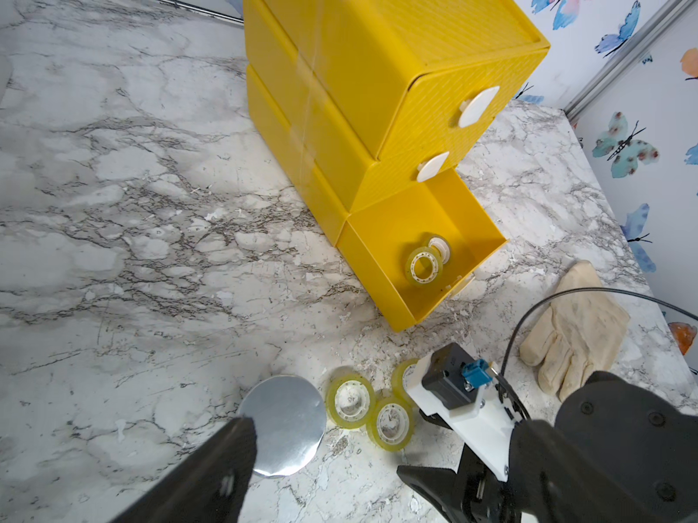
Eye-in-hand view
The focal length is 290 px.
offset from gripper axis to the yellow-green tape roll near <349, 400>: 3.9 cm left, 16.7 cm down.
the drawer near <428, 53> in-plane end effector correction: 2.6 cm right, 11.8 cm up.
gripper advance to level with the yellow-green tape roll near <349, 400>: 15.2 cm.
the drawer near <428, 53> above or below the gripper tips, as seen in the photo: Above.
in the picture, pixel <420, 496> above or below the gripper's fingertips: Below.
